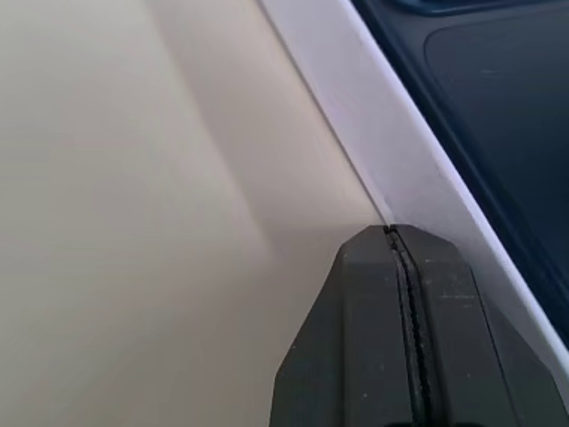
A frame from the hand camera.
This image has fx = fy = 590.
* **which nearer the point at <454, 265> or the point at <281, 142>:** the point at <454, 265>
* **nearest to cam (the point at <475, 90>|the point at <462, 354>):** the point at <462, 354>
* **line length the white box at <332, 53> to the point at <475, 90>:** 2.6 centimeters
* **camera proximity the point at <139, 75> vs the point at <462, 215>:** the point at <462, 215>
